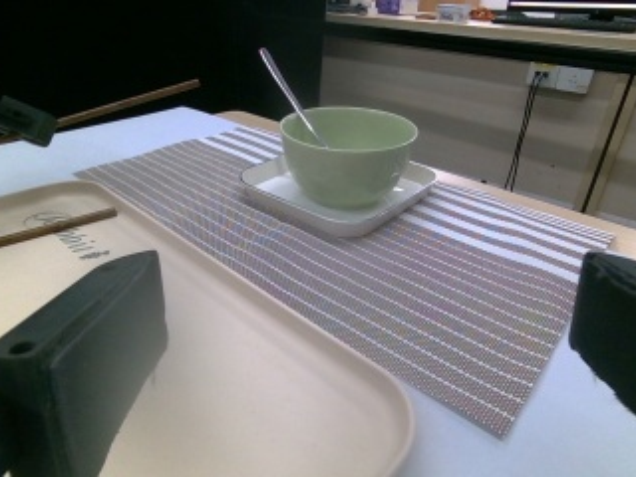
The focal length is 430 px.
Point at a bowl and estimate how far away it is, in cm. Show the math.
Pixel: (346, 173)
Edges: (285, 158), (408, 158)
Apparent size = 408 - 285 = 123 px
Physical size ~ 10.1 cm
Distance = focal length * physical size / apparent size = 430 * 10.1 / 123 = 35.3 cm
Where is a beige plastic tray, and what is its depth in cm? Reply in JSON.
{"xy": [267, 402], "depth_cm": 20.7}
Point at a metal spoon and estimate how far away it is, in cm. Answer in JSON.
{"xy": [291, 96], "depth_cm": 41.3}
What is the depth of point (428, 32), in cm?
121.8
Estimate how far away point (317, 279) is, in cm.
29.7
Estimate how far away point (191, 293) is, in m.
0.276
